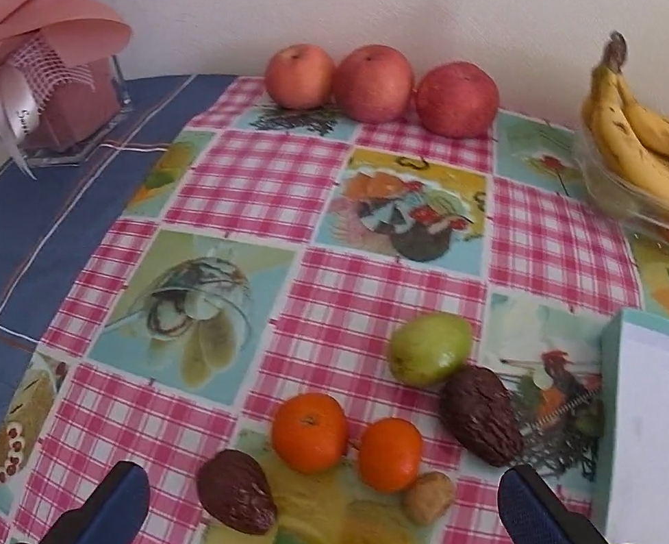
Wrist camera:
What's the distance from my viewpoint to the green fruit @ (x=429, y=347)?
A: 8.0 in
B: 3.7 in
C: 1.7 in
D: 17.3 in
-> A
The spot at (x=587, y=220): how much farther than the larger dark brown fruit @ (x=481, y=421)?
A: 9.2 in
B: 18.0 in
C: 4.7 in
-> C
If I'm looking through this camera, how far away is the small dark brown fruit @ (x=237, y=492)?
A: 6.7 in
B: 4.0 in
-> A
Distance of the small dark brown fruit @ (x=237, y=492) relative to the little tan nut-like fruit @ (x=427, y=496)?
A: 3.5 in
B: 1.2 in
C: 2.0 in
-> A
the little tan nut-like fruit @ (x=427, y=496) vs the checked tablecloth @ (x=381, y=242), which is further away
A: the checked tablecloth
B: the little tan nut-like fruit
-> A
how far apart the larger dark brown fruit @ (x=481, y=421) and the checked tablecloth @ (x=381, y=242)
A: 8.6 in
B: 5.6 in
-> B
